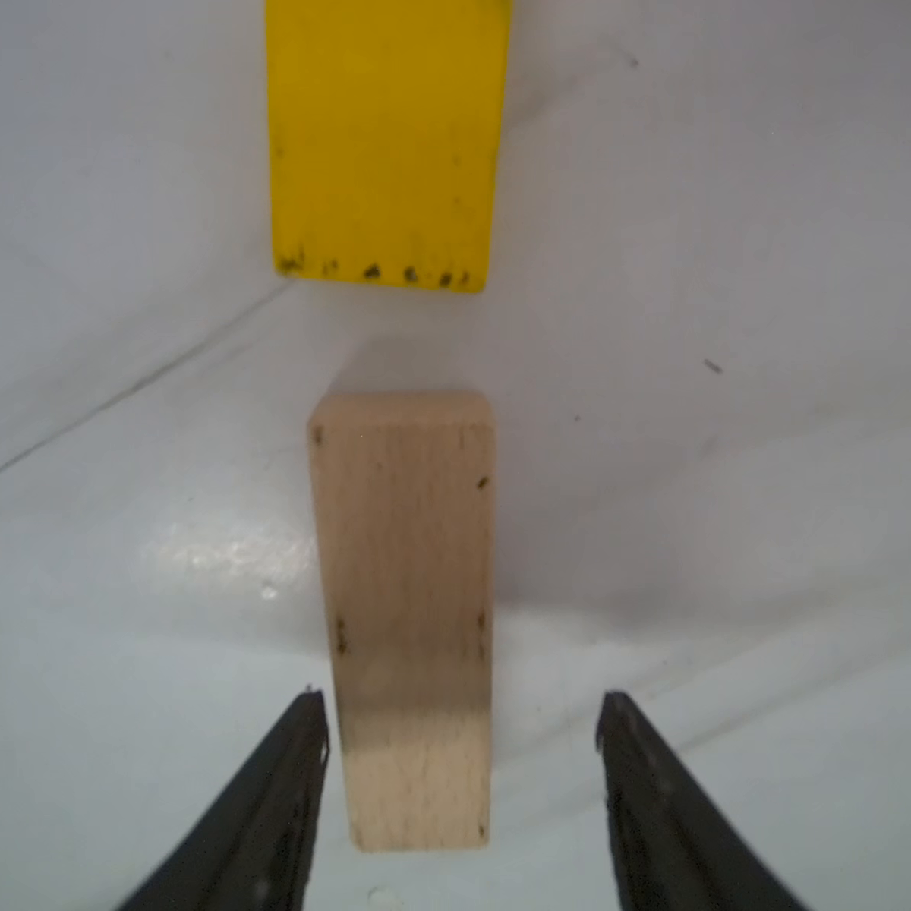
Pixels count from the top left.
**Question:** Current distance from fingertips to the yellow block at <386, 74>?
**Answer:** Approximately 9.7cm

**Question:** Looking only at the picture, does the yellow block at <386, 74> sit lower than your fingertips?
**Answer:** No

